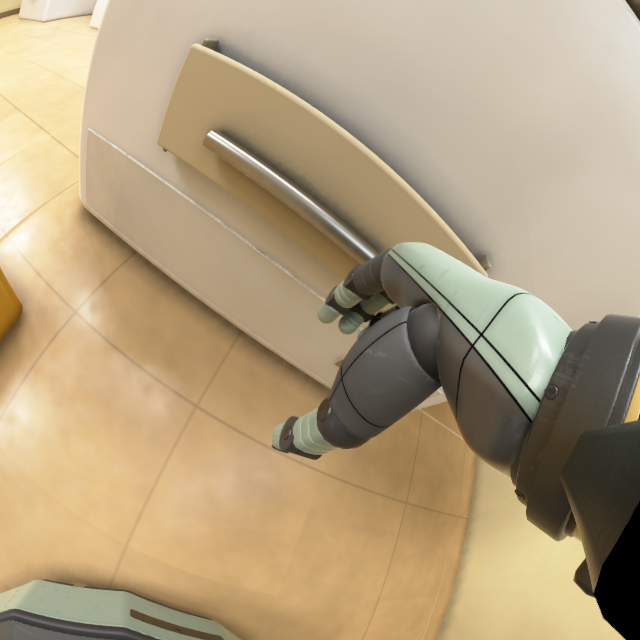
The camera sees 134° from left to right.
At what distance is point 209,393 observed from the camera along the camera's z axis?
47.6 cm

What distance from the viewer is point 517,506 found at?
59.9 cm

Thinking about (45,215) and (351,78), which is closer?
(351,78)

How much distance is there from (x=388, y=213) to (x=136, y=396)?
1.564ft

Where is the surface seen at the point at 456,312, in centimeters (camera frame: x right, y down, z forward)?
(4.2, -0.2, 7.7)

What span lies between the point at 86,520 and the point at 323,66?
68.1 centimetres

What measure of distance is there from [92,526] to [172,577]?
6.28 inches

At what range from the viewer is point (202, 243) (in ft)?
1.295

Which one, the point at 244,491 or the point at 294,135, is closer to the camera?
the point at 294,135

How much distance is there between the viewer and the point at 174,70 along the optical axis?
198 millimetres

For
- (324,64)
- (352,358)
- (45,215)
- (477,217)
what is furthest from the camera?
(45,215)

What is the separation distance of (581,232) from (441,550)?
36.39 inches

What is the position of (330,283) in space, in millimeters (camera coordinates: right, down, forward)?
(15, -51, 381)

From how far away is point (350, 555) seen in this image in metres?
0.460

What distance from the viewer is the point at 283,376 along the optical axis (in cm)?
58.5

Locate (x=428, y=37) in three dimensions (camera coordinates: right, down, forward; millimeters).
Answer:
(94, -244, 132)

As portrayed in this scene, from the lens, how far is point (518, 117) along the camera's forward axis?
0.507 feet

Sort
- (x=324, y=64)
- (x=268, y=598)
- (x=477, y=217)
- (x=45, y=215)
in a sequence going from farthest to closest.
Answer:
(x=45, y=215), (x=268, y=598), (x=477, y=217), (x=324, y=64)

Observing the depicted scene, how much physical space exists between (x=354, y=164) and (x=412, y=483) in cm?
77.7

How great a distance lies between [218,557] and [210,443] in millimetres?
223

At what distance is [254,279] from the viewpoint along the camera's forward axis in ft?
1.373

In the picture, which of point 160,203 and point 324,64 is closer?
point 324,64

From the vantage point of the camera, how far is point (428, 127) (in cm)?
19.9
